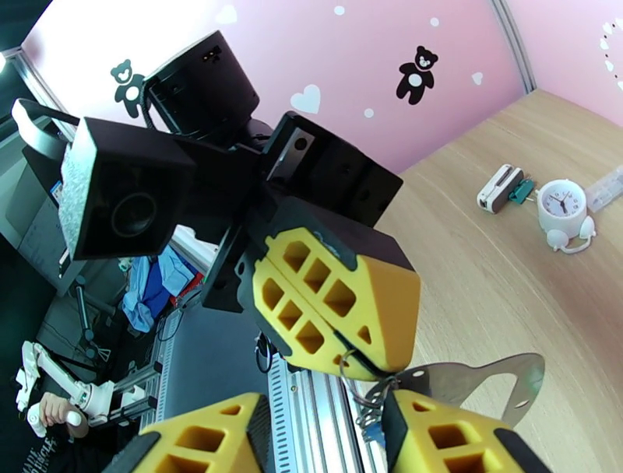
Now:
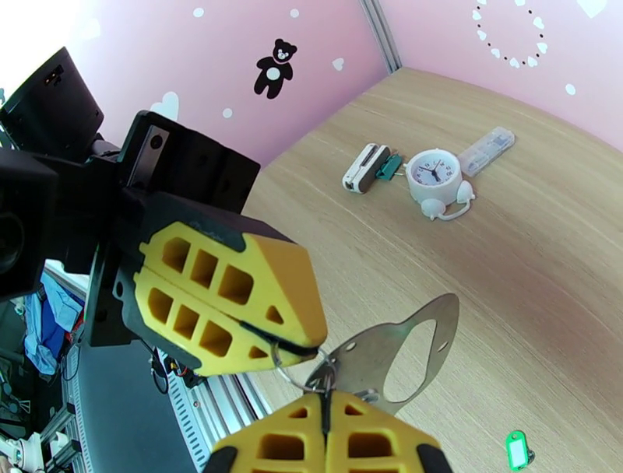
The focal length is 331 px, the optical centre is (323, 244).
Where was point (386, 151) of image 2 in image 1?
[520, 174]
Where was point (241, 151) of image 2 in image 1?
[380, 152]
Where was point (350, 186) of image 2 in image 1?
[484, 204]
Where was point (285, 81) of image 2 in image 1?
[426, 88]
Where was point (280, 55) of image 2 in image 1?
[422, 62]
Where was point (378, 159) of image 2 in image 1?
[512, 181]
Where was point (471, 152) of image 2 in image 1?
[597, 187]
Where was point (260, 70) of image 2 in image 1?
[402, 75]
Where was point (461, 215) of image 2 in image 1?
[581, 251]
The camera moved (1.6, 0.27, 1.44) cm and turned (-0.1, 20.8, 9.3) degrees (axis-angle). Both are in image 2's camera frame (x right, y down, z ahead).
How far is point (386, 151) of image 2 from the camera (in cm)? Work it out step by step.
Same point in image 1: (520, 174)
Lens distortion: too large to triangulate
Depth ≈ 55.5 cm
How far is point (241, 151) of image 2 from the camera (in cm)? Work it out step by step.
Same point in image 1: (380, 152)
Lens distortion: small
With the camera's turn undone = (380, 152) rotated by (0.1, -20.8, -9.3) degrees = (243, 152)
Parallax in x = 243 - 241 = 2 px, too small to triangulate
Depth ≈ 74.3 cm
